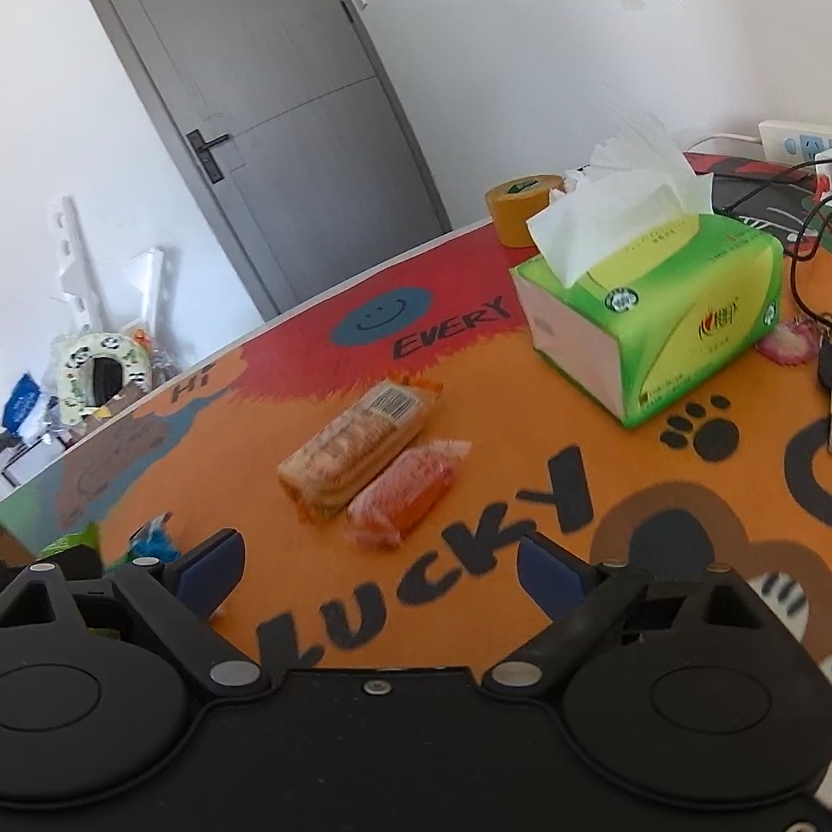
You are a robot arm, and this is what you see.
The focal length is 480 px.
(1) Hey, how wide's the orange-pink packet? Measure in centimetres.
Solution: 2.8 centimeters
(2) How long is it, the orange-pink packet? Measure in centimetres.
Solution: 6.8 centimeters
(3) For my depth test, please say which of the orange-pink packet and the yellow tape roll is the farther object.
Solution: The yellow tape roll
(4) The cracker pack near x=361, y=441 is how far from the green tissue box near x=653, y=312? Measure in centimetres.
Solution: 15.6 centimeters
